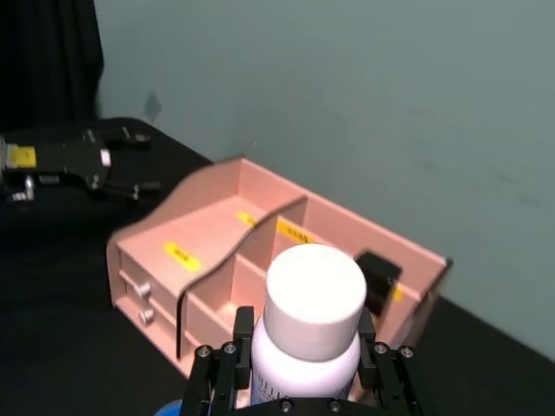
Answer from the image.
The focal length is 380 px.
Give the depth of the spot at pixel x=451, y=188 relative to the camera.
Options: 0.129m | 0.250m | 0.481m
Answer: 0.481m
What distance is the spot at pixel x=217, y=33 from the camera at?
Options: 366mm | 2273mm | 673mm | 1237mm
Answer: 673mm
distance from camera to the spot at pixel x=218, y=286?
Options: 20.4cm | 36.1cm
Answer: 36.1cm
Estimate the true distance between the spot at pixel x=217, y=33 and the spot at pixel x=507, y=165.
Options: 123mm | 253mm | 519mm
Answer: 519mm
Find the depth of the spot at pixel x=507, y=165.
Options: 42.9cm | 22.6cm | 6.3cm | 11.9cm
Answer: 42.9cm
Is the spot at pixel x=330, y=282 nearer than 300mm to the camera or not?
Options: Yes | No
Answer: Yes
